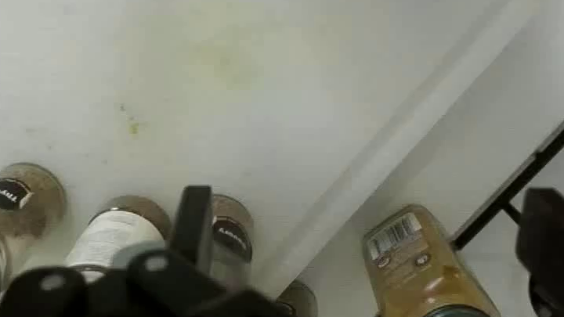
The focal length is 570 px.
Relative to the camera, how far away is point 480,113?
1.144 ft

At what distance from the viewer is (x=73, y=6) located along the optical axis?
0.934ft

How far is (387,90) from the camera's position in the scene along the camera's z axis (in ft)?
0.994

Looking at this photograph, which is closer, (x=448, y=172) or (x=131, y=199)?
(x=131, y=199)

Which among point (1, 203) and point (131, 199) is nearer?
point (1, 203)

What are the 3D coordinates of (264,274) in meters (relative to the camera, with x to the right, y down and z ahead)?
(-0.011, 0.068, 0.336)

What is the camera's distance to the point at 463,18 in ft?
0.958

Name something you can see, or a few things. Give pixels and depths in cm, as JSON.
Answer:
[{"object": "yellow-filled bottle", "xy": [428, 272], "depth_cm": 29.3}]

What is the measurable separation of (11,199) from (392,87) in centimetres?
19.7

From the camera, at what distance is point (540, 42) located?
33.5cm

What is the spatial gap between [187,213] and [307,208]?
0.620 ft

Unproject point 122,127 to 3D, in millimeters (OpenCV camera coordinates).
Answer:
(-86, -16, 304)

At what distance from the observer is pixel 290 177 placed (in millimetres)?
316

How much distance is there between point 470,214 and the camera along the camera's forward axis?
371 mm

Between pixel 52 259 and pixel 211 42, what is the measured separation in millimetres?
157

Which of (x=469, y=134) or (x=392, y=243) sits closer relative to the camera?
(x=392, y=243)

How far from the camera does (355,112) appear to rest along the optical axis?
30.6 centimetres

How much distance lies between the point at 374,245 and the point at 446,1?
0.474 feet
